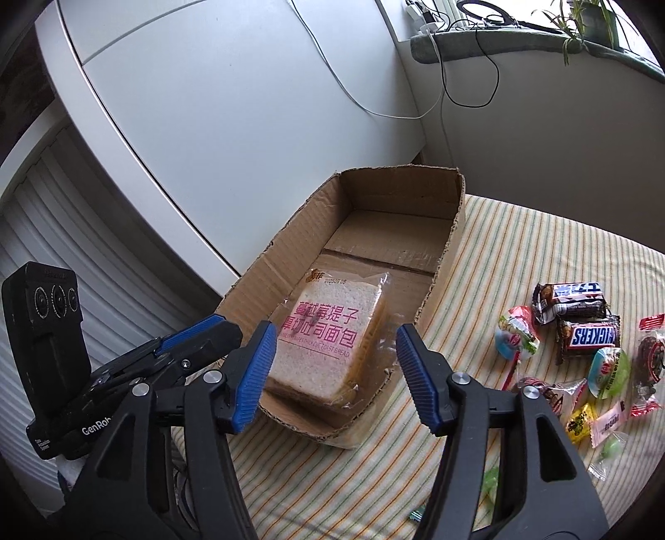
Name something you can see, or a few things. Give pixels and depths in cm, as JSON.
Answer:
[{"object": "striped cloth", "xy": [519, 249], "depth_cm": 20.8}, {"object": "open brown cardboard box", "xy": [399, 195], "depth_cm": 29.3}]

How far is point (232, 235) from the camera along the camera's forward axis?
1.114 feet

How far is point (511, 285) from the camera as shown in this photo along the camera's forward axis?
191 mm

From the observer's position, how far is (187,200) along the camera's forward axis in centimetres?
27.8

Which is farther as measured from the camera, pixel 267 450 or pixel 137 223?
pixel 137 223

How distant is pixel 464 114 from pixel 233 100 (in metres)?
0.54

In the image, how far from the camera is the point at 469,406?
60 millimetres

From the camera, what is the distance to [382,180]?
11.53 inches

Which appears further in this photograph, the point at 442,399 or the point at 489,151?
the point at 489,151

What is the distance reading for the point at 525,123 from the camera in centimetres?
40.5

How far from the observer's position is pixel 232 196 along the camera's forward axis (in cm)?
32.4

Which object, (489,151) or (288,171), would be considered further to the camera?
(489,151)

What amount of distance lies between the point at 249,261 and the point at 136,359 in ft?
0.82

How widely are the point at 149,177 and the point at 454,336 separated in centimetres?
35.2

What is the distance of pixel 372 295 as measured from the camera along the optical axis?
0.19 m

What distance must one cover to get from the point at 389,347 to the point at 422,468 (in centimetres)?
10.5

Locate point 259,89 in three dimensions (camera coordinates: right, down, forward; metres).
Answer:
(-0.107, -0.249, 0.296)

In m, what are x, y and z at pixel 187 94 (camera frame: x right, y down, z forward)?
(-0.182, -0.209, 0.229)
